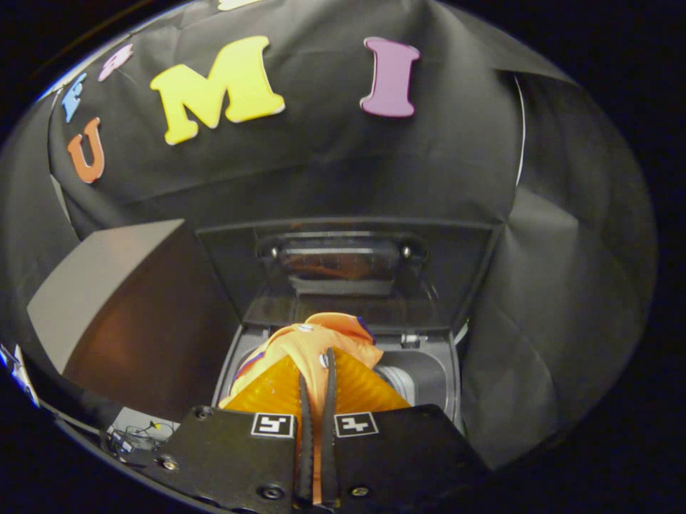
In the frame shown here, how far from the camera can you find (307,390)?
0.092m

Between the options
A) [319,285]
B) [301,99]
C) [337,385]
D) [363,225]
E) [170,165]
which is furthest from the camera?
[170,165]

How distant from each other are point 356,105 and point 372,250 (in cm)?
46.6

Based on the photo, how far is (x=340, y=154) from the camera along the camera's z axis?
0.550m

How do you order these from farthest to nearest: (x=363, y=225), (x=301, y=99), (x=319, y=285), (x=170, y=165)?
1. (x=170, y=165)
2. (x=301, y=99)
3. (x=319, y=285)
4. (x=363, y=225)

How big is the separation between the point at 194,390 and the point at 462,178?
2.676 feet

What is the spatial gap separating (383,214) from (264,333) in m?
0.515

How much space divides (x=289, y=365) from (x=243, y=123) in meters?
0.597

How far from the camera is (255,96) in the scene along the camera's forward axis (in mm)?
377

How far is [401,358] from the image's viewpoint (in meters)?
0.347

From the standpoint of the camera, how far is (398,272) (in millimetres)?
267

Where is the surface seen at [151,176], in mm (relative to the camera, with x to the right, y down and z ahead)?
(-606, -306, 497)

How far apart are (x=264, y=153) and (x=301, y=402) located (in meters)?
0.611

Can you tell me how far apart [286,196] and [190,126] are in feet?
1.239

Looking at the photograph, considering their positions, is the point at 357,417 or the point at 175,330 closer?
the point at 357,417

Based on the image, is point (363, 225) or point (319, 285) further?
point (319, 285)

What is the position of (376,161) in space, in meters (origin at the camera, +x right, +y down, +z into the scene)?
(0.096, -0.296, 0.572)

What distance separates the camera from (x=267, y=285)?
0.301m

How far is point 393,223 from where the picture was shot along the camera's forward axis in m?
0.232

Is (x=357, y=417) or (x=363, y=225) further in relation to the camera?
(x=363, y=225)

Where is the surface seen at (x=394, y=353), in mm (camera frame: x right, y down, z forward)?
(89, 180, 342)

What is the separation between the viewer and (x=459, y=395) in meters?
0.260

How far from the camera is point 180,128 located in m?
0.398
